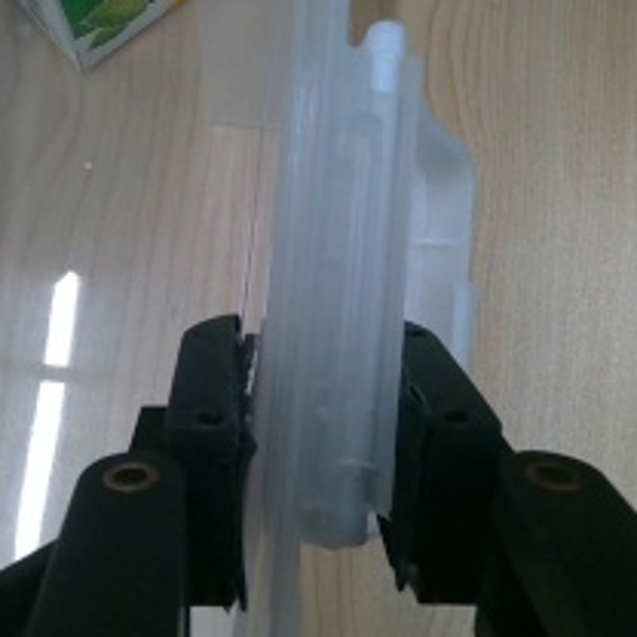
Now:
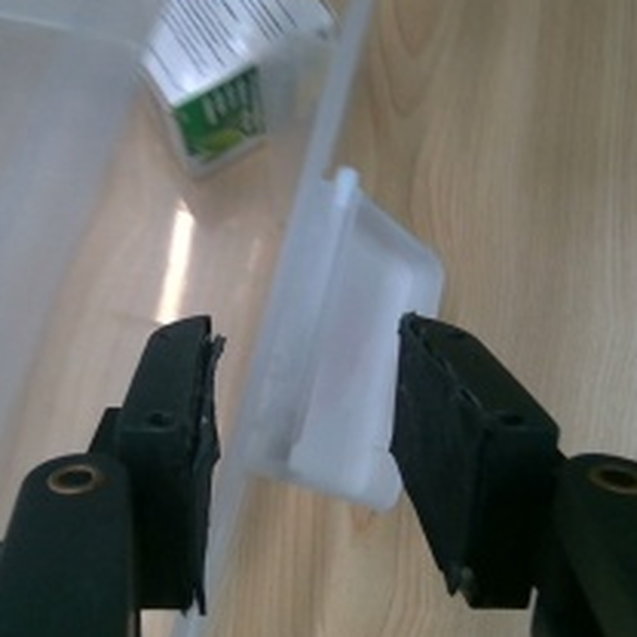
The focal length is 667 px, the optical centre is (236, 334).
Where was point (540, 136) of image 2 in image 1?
out of view
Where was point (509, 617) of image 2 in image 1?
hidden
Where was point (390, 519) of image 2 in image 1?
hidden
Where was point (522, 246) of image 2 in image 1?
[571, 138]
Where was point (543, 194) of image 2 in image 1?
[594, 68]
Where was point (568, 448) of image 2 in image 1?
[632, 392]
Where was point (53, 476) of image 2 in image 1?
on the gripper
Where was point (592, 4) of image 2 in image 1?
out of view
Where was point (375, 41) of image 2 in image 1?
out of view
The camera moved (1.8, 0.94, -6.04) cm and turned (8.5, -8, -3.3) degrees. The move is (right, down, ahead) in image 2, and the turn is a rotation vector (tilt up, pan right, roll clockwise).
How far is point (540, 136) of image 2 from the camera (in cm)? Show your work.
Same point in image 1: out of view, so can't triangulate
Estimated depth ≈ 24.0 cm
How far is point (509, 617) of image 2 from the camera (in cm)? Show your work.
Same point in image 1: hidden, so can't triangulate
Estimated depth ≈ 20.2 cm
